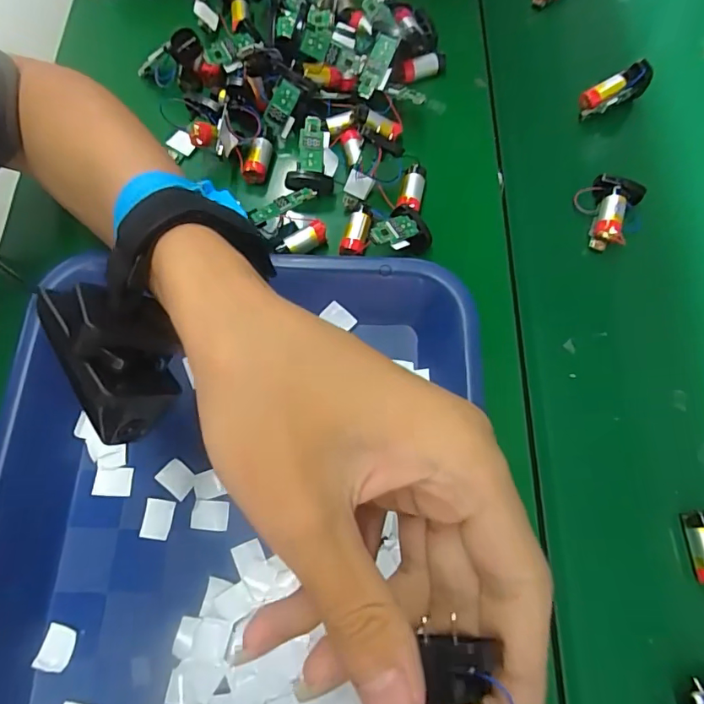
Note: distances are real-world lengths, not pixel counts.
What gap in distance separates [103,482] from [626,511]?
0.31m

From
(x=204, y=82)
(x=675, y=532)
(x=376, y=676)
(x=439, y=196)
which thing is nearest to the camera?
(x=376, y=676)

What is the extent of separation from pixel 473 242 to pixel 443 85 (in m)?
0.14

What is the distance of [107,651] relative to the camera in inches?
9.46

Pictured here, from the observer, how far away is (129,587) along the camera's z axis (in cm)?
25.0

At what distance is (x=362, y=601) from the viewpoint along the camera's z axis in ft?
0.40

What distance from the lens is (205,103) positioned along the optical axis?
1.133 ft

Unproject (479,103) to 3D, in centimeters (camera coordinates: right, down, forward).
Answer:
(10.0, -19.4, 37.7)

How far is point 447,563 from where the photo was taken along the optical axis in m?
0.14

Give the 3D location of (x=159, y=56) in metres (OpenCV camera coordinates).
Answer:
(-0.140, -0.216, 0.354)

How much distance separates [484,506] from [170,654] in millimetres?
201

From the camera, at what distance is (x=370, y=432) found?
0.13 meters

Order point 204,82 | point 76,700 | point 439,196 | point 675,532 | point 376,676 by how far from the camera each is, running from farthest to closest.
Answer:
point 439,196 > point 204,82 > point 675,532 > point 76,700 > point 376,676

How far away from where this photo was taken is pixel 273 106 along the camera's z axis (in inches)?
13.22

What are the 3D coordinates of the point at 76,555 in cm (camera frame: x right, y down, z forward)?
(-14.6, 10.8, 25.6)

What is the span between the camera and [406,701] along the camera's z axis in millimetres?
117

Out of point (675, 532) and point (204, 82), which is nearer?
point (675, 532)

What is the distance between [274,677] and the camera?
0.767ft

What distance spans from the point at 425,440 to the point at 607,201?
28.6 cm

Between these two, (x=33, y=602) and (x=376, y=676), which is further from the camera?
(x=33, y=602)

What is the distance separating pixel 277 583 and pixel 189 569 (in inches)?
1.86

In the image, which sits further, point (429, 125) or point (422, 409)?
point (429, 125)

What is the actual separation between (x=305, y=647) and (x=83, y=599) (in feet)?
0.38
